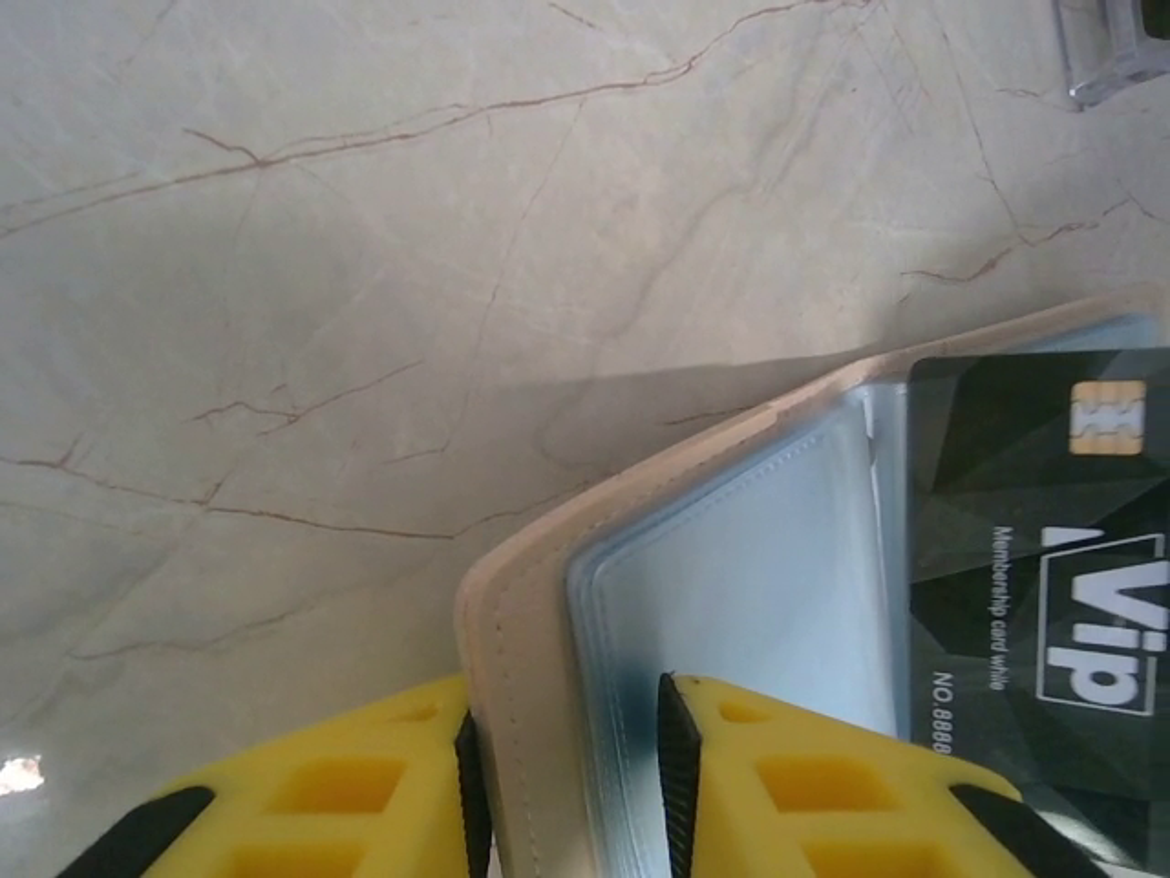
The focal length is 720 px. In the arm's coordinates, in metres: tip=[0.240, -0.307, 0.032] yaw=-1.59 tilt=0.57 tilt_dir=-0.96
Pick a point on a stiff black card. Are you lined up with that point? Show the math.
Stiff black card: at (1033, 549)
Spot straight below the gripper: (580, 713)
Gap right in the picture ≈ 0.071 m
Gap up in the picture ≈ 0.015 m
Picture right, in the arm's axes = (cos(yaw), sin(yaw)) = (cos(-1.59), sin(-1.59)) = (-0.019, -1.000)
Picture up, in the arm's axes = (-sin(yaw), cos(yaw)) = (1.000, -0.019)
Move = gap right * picture right + gap up * picture up = 0.071 * (-0.019, -1.000) + 0.015 * (1.000, -0.019) = (0.014, -0.071) m
Goal = tip + move = (0.240, -0.307) + (0.014, -0.071) = (0.254, -0.378) m
Length of the move = sqrt(0.014^2 + (-0.071)^2) = 0.072 m
Lined up (within 0.02 m)? 0.072 >= 0.02, so no
